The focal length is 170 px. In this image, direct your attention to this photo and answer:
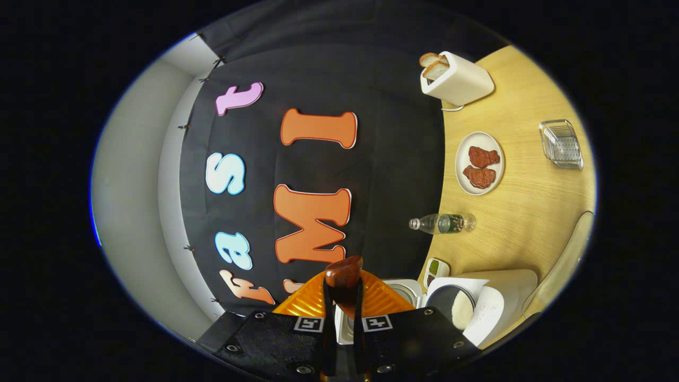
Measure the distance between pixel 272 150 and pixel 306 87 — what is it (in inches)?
12.76

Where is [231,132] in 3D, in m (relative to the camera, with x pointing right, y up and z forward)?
(-0.465, 0.302, 0.557)

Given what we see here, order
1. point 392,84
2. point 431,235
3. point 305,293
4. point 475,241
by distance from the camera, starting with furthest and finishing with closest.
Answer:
point 431,235, point 392,84, point 475,241, point 305,293

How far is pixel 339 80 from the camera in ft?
1.738

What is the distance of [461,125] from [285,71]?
0.758m

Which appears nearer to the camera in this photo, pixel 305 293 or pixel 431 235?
pixel 305 293

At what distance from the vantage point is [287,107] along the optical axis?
55.1 centimetres

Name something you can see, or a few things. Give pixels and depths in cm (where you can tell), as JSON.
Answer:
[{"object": "clear tray", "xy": [562, 144]}, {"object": "open cooker", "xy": [490, 304]}, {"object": "little seasoning dish", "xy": [436, 268], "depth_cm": 56.3}, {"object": "spoon handle", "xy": [344, 271], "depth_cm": 9.9}, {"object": "small water bottle", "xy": [443, 223]}, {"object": "white toaster", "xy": [458, 80]}]

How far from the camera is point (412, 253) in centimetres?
65.9

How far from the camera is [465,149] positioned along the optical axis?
1.425ft

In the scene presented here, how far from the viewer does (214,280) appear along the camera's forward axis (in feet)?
2.214

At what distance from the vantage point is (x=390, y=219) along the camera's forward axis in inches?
24.62

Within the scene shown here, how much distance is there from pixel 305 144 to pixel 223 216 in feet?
1.644

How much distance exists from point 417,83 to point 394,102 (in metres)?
0.185

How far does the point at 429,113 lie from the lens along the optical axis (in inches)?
22.00

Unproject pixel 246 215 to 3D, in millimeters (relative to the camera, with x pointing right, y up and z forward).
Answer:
(-384, -94, 609)

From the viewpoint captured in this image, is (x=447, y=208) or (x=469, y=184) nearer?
(x=469, y=184)

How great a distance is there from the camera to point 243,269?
65.6 cm
